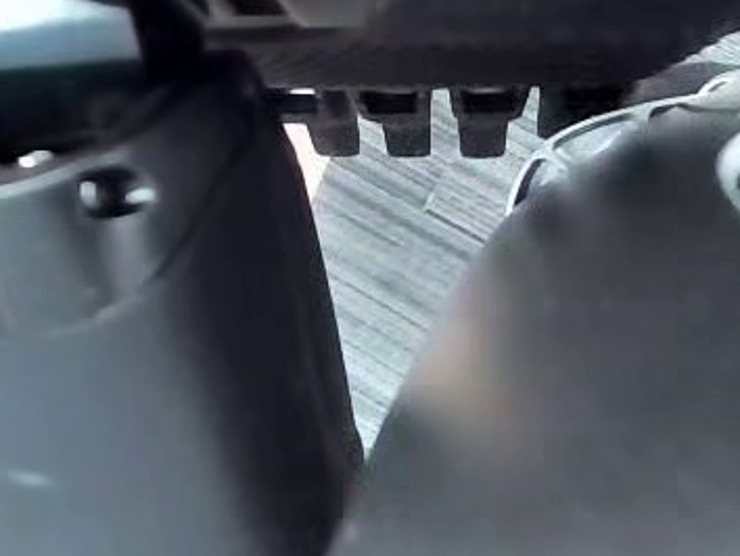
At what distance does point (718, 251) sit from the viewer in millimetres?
81

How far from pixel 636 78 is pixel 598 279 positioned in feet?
0.09

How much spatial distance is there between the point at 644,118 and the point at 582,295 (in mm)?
60

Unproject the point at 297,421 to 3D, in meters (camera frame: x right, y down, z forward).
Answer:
(-0.008, 0.015, 0.071)

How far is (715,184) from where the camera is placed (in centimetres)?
9.2

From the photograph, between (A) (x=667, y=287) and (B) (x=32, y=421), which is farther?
(A) (x=667, y=287)

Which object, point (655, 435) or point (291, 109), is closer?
point (655, 435)

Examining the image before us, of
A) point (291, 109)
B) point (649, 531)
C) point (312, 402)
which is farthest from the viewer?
point (291, 109)

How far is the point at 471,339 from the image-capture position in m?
0.08

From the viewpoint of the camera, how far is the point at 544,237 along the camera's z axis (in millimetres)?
95

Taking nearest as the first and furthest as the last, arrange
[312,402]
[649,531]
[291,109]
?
[649,531]
[312,402]
[291,109]

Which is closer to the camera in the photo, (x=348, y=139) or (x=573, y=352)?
(x=573, y=352)

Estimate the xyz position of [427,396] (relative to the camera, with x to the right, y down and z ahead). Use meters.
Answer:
(0.007, 0.014, 0.077)

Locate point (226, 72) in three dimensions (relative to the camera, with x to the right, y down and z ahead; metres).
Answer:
(-0.014, -0.021, 0.063)

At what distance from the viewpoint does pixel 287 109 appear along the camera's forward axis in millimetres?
115

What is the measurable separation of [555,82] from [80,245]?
0.06 metres

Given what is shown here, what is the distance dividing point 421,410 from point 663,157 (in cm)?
6.2

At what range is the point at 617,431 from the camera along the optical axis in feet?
0.20

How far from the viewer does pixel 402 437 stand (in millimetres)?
75

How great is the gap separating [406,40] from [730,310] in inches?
1.93

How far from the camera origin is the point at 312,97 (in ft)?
0.37

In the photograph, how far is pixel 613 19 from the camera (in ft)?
0.19
